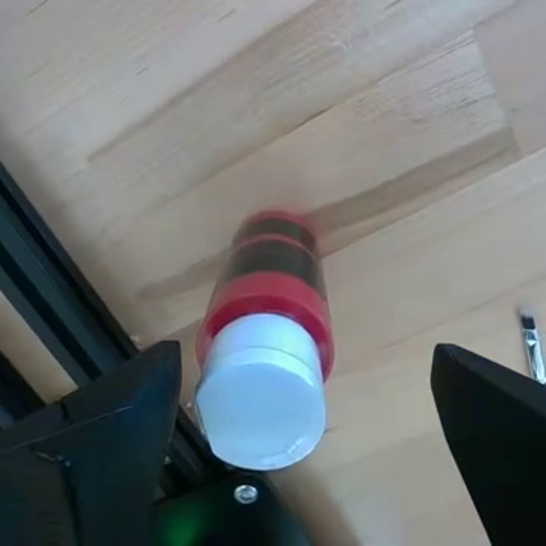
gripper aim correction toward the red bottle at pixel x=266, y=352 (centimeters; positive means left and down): +0.9, -0.7
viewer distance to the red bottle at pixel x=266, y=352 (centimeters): 10.0
